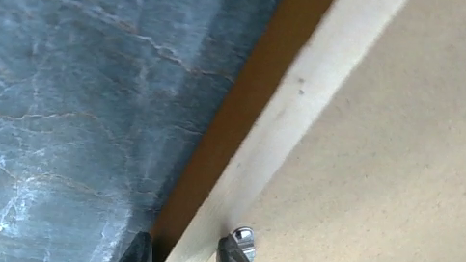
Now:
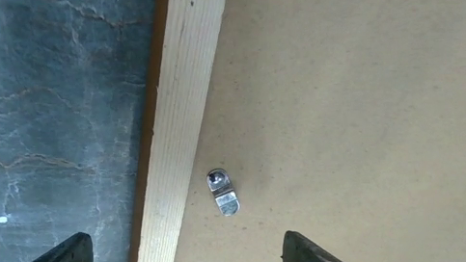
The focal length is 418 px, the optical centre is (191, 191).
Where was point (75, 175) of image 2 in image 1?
[91, 201]
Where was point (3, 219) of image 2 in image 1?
out of view
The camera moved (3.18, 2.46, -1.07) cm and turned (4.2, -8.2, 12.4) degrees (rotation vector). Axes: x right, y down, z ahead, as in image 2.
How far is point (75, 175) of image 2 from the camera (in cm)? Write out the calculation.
Match in image 1: (91, 201)
Lens distortion: small
Corrected for the turn = (91, 201) rotated by (-4.2, 8.2, -12.4) degrees = (159, 246)
Shift in x = 159 - 75 = 84 px
Pixels from centre = 159 - 191 = -32 px
Depth = (focal length * move right - pixels from centre * move ahead) / shift = (418 * 3.18 - (-32) * (-1.07)) / 84 = (1329.24 - 34.24) / 84 = 1295 / 84 = 15.4 cm
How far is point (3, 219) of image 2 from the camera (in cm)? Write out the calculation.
Match in image 1: out of view, so can't triangulate
Estimated depth ~ 15.9 cm
